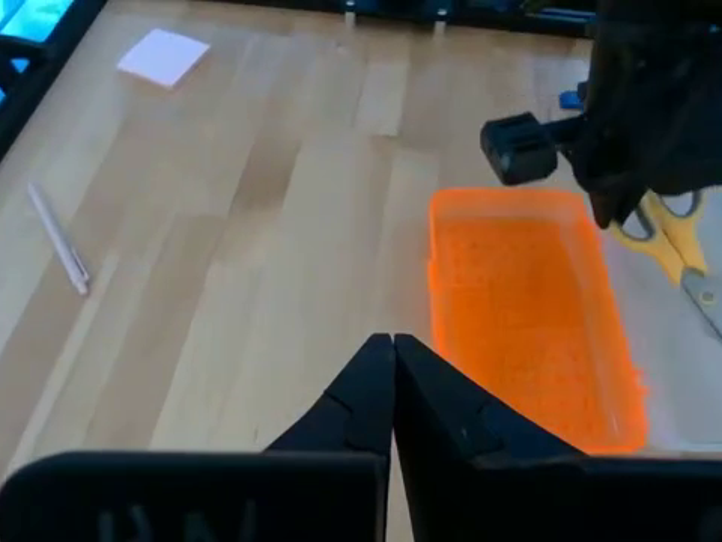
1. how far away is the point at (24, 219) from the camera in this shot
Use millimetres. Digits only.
433
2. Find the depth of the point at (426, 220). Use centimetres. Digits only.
44.4
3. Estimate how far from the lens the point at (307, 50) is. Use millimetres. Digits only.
556
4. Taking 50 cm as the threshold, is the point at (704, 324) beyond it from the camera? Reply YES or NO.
NO.
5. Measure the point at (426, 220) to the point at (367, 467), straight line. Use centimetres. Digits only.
41.7
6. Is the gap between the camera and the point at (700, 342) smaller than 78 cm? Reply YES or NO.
YES.
